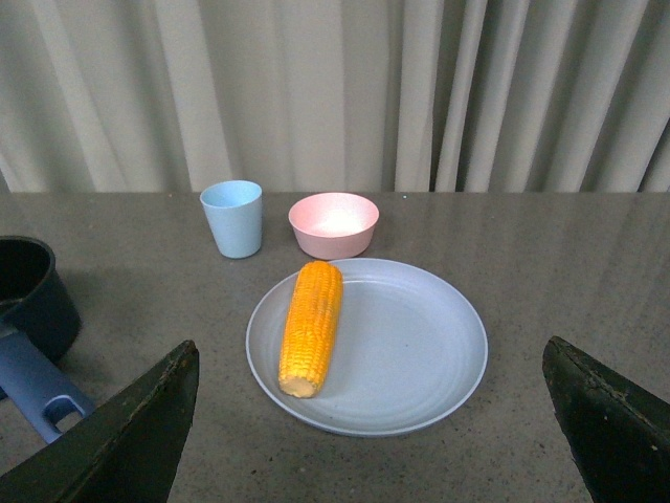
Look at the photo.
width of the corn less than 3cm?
No

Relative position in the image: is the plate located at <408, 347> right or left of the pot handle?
Right

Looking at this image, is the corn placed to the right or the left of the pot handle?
Right

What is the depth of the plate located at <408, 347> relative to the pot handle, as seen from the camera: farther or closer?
Farther

